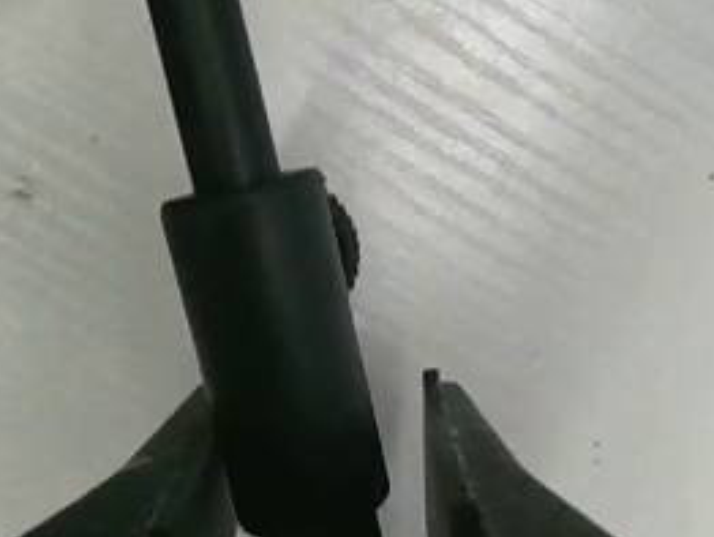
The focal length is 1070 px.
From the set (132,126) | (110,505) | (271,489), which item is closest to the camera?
(110,505)

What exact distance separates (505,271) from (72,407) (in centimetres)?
7.1

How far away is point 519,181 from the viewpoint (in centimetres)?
16.9

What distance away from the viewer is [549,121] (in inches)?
6.60

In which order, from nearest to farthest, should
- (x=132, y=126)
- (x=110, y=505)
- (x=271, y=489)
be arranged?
(x=110, y=505) → (x=271, y=489) → (x=132, y=126)

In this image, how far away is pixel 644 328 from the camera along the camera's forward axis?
174 millimetres

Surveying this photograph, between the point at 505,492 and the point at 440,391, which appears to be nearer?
the point at 505,492

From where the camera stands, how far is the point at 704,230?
173 mm

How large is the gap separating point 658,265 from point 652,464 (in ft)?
0.111

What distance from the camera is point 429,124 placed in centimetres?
16.6

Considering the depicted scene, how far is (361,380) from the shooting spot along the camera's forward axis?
13.0cm

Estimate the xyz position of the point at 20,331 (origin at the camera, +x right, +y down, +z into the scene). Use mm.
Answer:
(-51, 10, 165)

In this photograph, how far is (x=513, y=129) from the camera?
0.167 metres

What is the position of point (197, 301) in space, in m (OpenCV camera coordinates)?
(-0.018, 0.004, 0.124)

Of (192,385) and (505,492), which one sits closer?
(505,492)

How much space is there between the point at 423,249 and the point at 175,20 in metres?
0.064

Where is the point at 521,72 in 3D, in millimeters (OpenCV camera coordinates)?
(26, -31, 166)

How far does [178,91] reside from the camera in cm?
12.1

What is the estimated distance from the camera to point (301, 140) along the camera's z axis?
16.4cm

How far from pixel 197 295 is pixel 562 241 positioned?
7.0 cm

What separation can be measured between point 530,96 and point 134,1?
0.062 meters

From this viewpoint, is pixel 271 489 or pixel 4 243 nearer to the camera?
pixel 271 489

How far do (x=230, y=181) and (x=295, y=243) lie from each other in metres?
0.010
